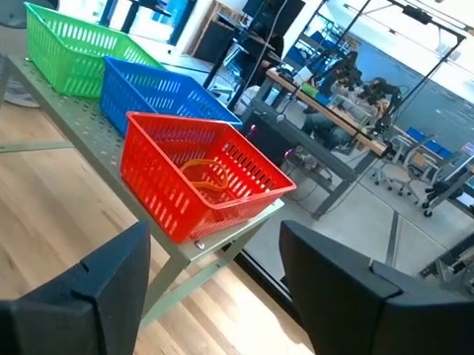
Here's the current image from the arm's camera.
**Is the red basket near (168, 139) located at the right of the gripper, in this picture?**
No

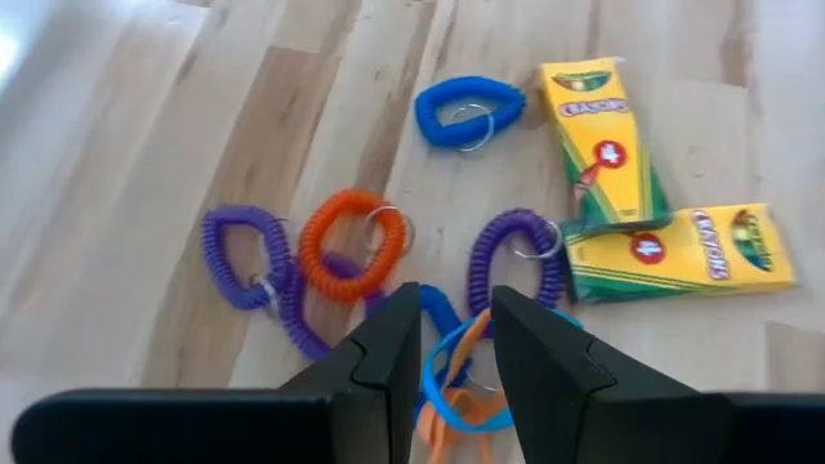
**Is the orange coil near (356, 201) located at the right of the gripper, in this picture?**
No

